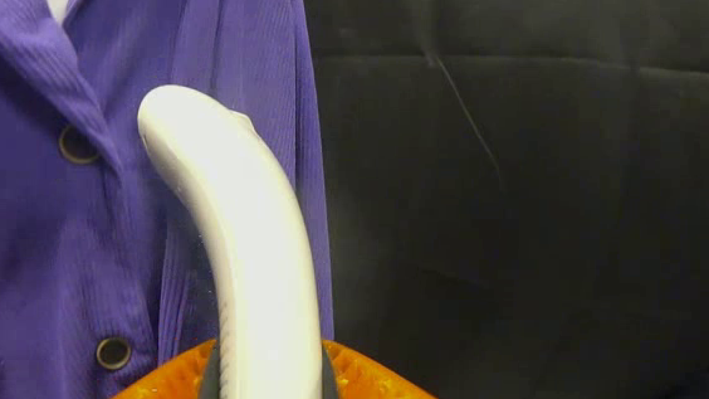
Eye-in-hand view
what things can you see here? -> a curved white handheld device, a purple garment with buttons, a dark backdrop and the orange gripper edge.
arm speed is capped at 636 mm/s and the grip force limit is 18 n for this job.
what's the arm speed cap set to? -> it's set to 636 mm/s.
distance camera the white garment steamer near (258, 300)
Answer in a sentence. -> The white garment steamer near (258, 300) appears at a camera distance of 11.4 cm.
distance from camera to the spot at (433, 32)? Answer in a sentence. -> The range from the camera to the spot at (433, 32) is 58.8 cm.
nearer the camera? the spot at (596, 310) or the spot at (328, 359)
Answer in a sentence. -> Between the spot at (596, 310) and the spot at (328, 359), the one closer to the camera is the spot at (328, 359).
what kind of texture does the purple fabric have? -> it has fine ribbed lines, like corduroy.
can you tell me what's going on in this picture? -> a smooth, curved white device is held up in front of a purple buttoned jacket, with a dark sheet-like surface to the right.
